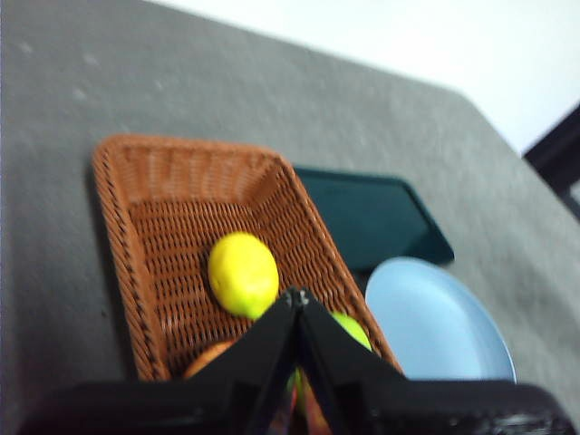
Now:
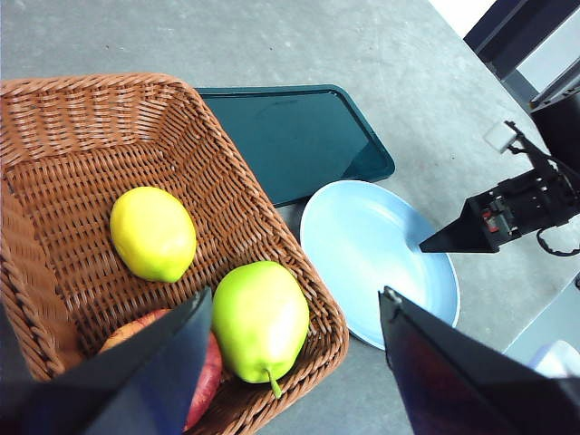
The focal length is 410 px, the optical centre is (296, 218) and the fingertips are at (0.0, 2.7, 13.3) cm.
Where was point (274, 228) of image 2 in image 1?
[345, 288]
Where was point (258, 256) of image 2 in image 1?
[328, 311]
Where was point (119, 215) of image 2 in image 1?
[220, 252]
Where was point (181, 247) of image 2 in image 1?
[267, 289]
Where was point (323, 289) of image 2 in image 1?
[388, 351]
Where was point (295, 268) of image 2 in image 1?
[362, 326]
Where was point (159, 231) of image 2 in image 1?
[252, 271]
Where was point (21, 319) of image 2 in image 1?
[137, 322]
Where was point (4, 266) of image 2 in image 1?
[131, 276]
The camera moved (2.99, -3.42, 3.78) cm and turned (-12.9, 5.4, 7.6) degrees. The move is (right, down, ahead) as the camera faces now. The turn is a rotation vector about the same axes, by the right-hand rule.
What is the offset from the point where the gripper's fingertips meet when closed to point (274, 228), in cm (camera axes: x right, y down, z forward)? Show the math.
Same point in image 1: (345, 288)
Lens distortion: small
With the camera's turn undone = (345, 288) rotated by (12.9, -5.4, -7.6) degrees = (308, 191)
Disparity in y = 191 − 228 = -37 px
Pixels from centre = 191 − 218 = -27 px
Depth = (focal length × move down − pixels from centre × move ahead) ÷ disparity = (410 × (-3.42) − (-27) × 3.78) ÷ (-37) = (-1402.2 − (-102.06)) ÷ (-37) = -1300.14 ÷ (-37) = 35.1 cm
Right of the camera = (x − centre x) × depth ÷ focal length = (274 − 296) × 35.1 ÷ 410 = -1.9 cm
Down from the camera = (y − centre y) × depth ÷ focal length = (228 − 218) × 35.1 ÷ 410 = 0.9 cm
From the fingertips = (right, down, depth) − fingertips = (-1.9, 0.9, 35.1) − (0.0, 2.7, 13.3) = (-1.9, -1.8, 21.8) cm
Between the fingers? no
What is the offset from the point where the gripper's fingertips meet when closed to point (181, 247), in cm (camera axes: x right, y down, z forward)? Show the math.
Same point in image 1: (267, 289)
Lens distortion: small
With the camera's turn undone = (267, 289) rotated by (12.9, -5.4, -7.6) degrees = (232, 202)
Disparity in x = 232 − 181 = 51 px
Pixels from centre = 232 − 296 = -64 px
Depth = (focal length × move right − pixels from centre × move ahead) ÷ disparity = (410 × 2.99 − (-64) × 3.78) ÷ 51 = (1225.9 − (-241.92)) ÷ 51 = 1467.82 ÷ 51 = 28.8 cm
Right of the camera = (x − centre x) × depth ÷ focal length = (181 − 296) × 28.8 ÷ 410 = -8.1 cm
Down from the camera = (y − centre y) × depth ÷ focal length = (247 − 218) × 28.8 ÷ 410 = 2.0 cm
From the fingertips = (right, down, depth) − fingertips = (-8.1, 2.0, 28.8) − (0.0, 2.7, 13.3) = (-8.1, -0.7, 15.5) cm
Between the fingers? no
